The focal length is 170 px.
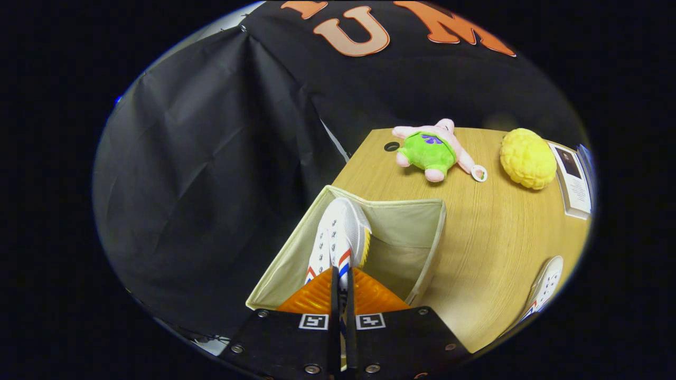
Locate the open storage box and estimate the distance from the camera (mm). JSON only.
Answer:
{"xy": [417, 232], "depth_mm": 264}

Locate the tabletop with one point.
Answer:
(496, 237)

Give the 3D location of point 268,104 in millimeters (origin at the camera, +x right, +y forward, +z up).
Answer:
(-401, 734, 566)

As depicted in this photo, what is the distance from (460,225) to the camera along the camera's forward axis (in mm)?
306

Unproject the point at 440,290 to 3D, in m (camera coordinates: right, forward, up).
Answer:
(0.180, 0.241, -0.200)

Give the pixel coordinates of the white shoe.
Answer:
(340, 232)

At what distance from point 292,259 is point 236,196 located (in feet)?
2.01

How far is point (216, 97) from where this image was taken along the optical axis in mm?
510

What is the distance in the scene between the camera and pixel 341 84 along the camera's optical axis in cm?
74.7

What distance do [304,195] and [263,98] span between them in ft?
2.25

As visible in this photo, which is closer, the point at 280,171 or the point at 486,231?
the point at 486,231

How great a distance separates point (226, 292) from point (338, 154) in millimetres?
1206

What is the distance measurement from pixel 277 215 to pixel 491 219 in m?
0.91

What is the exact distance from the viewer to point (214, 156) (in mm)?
592

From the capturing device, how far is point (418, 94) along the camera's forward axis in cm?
58.4

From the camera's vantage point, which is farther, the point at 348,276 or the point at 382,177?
the point at 382,177

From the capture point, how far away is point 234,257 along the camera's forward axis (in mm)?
698

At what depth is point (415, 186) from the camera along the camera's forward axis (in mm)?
436

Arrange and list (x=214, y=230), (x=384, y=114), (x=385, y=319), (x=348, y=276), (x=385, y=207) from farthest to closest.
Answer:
(x=384, y=114) > (x=214, y=230) > (x=385, y=207) > (x=348, y=276) > (x=385, y=319)

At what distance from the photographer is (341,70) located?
0.66 metres
